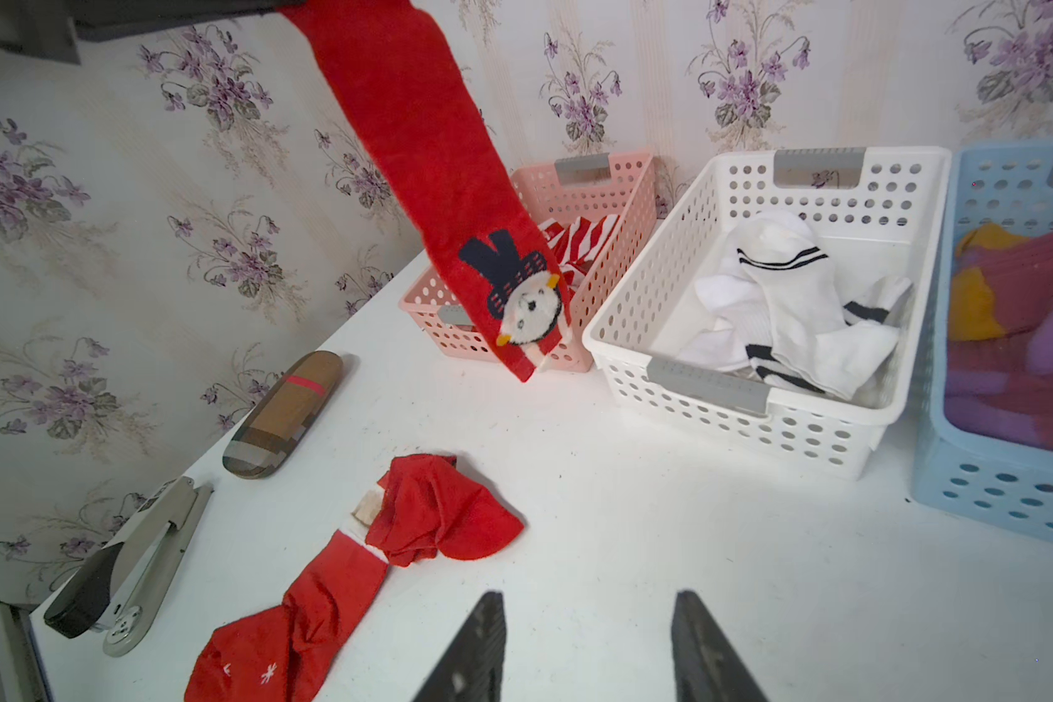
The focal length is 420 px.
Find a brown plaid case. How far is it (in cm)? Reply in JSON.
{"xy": [273, 427], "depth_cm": 45.8}
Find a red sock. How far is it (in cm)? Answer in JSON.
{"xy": [383, 53], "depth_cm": 20.0}
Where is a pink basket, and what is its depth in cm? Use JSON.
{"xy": [558, 199], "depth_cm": 61.2}
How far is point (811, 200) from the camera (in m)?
0.438
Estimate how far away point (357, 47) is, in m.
0.194
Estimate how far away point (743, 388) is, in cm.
25.7
